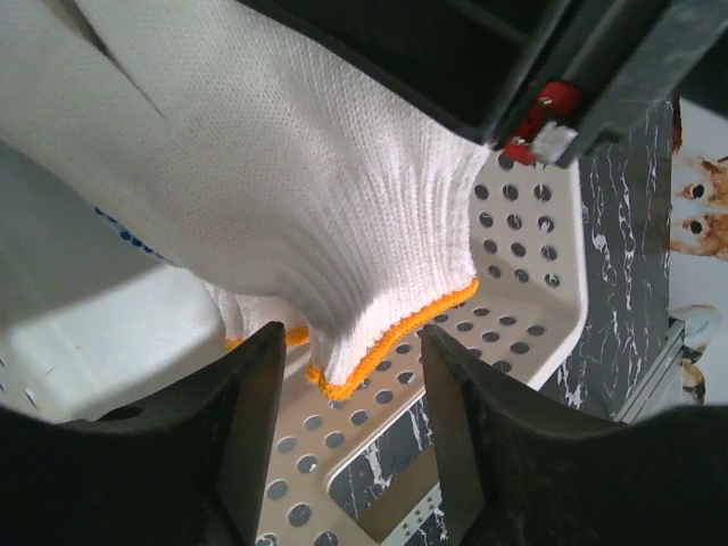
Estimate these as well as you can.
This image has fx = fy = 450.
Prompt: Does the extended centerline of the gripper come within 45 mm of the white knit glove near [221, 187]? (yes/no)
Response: no

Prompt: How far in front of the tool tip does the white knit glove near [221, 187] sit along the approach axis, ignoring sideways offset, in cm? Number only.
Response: 2.3

